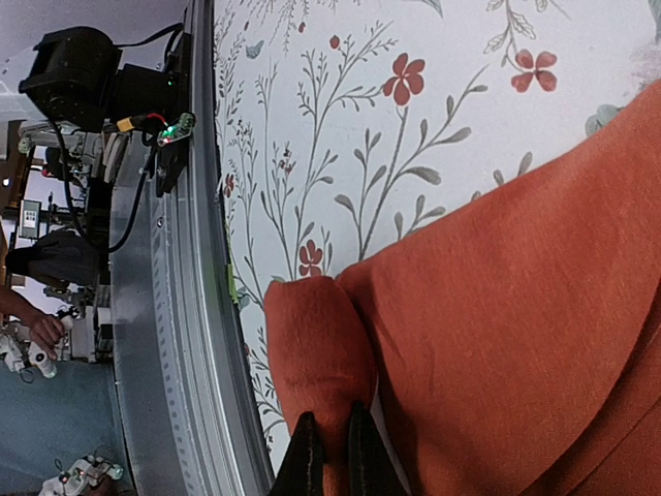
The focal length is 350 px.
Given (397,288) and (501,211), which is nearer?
(501,211)

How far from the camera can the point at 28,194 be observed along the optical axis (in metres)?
2.548

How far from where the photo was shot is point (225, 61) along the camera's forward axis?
0.779 ft

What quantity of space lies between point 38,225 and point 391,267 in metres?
3.688

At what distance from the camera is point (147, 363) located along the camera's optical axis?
13.47 inches

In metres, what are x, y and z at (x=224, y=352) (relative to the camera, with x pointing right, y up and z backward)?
(-0.069, -0.068, -0.210)

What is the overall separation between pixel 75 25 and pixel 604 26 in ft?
1.994

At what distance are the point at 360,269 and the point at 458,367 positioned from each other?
0.043 meters

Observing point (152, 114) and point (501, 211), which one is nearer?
point (501, 211)

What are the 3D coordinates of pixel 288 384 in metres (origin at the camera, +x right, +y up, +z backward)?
(-0.012, -0.039, -0.093)

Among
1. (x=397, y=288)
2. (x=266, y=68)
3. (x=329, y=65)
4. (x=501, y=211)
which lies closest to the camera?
(x=501, y=211)

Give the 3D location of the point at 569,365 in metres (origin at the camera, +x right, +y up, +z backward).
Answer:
(0.046, -0.023, -0.055)

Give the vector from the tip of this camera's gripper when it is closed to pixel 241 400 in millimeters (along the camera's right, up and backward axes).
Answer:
(-58, -44, -108)

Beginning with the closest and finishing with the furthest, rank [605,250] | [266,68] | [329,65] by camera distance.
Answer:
[605,250], [329,65], [266,68]

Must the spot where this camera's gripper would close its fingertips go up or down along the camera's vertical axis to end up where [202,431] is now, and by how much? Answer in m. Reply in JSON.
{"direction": "down", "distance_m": 0.081}

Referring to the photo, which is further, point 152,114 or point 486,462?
point 152,114

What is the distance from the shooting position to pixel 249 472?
7.16 inches

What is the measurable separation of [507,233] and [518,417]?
0.040 meters

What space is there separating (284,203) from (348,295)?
0.065 meters

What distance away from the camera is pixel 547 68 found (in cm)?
7.3

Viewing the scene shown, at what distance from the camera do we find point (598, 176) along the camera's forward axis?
5.2 cm

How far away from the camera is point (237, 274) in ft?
0.613

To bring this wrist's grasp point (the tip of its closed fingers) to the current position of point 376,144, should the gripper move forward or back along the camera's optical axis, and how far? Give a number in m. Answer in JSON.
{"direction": "forward", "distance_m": 0.025}

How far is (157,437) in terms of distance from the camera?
0.318 m

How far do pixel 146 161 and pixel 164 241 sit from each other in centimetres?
17.4

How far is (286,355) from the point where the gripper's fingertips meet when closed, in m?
0.026

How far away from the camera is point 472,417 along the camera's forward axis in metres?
0.072
